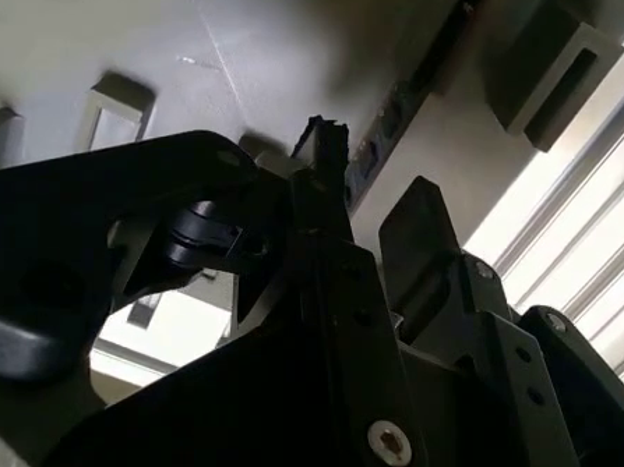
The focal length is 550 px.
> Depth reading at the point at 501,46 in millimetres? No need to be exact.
Roughly 161 mm.
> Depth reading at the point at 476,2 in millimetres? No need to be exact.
Roughly 136 mm.
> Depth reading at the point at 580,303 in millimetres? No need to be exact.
Roughly 222 mm.
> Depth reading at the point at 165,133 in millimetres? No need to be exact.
Roughly 186 mm.
